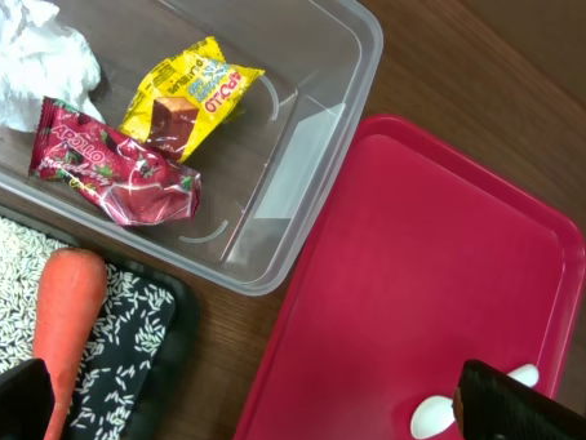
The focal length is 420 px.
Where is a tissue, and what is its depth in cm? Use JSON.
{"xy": [29, 53], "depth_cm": 24.5}
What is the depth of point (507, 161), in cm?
41.2
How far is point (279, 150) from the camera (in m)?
0.328
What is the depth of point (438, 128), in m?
0.386
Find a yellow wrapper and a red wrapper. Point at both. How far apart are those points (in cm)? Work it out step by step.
Yellow wrapper: pixel (195, 85), depth ≈ 27.7 cm
Red wrapper: pixel (137, 185), depth ≈ 26.2 cm
Offset across the image ≈ 7.6 cm
Depth offset = 27.7 − 26.2 = 1.5 cm
Straight-line distance = √(offset across the image² + depth offset²) = √(7.6² + 1.5²) = 7.7 cm
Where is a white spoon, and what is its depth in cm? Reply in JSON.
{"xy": [433, 418], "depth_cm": 35.7}
